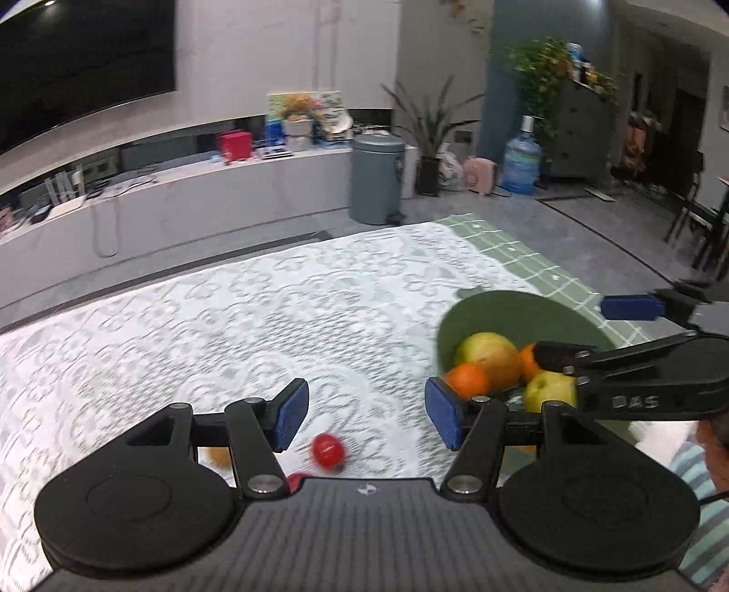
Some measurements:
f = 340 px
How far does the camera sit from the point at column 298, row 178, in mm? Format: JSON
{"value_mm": 1486}

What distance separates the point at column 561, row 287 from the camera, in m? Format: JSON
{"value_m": 0.492}

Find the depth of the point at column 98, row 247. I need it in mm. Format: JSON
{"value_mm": 1129}

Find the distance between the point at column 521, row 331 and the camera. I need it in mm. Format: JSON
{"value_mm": 339}

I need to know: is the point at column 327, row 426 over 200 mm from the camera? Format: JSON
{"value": true}

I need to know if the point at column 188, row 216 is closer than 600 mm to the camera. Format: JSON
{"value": false}

